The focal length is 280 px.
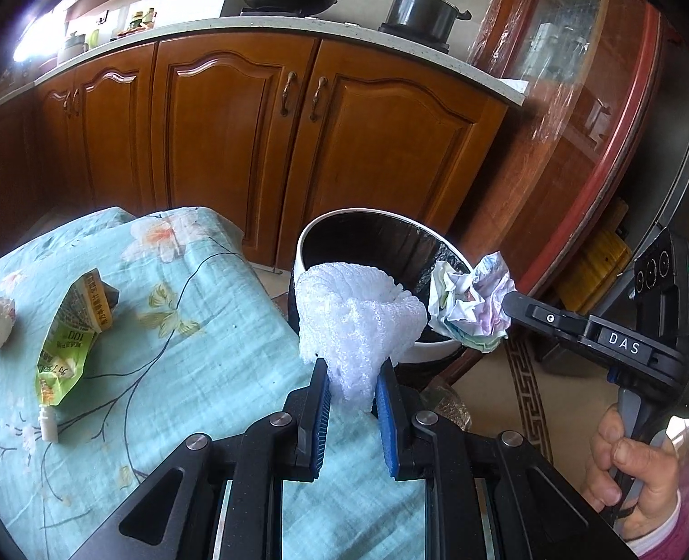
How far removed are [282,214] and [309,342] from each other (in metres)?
0.599

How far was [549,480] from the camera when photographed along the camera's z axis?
0.141ft

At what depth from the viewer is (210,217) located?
30.5 centimetres

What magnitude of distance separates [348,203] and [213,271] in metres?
0.453

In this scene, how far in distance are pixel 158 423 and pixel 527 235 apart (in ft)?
2.399

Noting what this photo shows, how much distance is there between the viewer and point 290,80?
1.509ft

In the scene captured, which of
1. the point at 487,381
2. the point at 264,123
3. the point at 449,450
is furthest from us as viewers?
the point at 487,381

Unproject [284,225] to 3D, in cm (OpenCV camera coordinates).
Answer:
(-14.9, -13.6, 69.7)

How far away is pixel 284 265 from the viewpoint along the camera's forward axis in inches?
30.66

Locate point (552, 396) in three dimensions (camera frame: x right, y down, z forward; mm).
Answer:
(915, 507, 929)

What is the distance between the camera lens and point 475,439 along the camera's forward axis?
66 millimetres

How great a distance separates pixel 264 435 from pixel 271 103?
2.011 ft

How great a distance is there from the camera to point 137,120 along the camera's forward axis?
1.711 ft

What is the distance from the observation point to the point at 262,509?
4.2 centimetres

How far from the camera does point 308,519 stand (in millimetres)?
115

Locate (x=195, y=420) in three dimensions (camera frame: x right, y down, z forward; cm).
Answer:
(-9.2, 8.6, 14.2)

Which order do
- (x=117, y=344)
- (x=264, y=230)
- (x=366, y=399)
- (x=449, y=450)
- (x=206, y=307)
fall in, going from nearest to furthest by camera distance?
(x=449, y=450) → (x=366, y=399) → (x=117, y=344) → (x=206, y=307) → (x=264, y=230)

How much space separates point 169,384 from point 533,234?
28.52 inches

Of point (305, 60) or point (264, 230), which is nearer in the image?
point (305, 60)

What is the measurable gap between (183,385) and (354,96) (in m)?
0.551

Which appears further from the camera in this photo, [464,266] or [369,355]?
[464,266]

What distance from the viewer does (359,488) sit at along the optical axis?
136mm

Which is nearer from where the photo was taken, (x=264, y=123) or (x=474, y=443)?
(x=474, y=443)
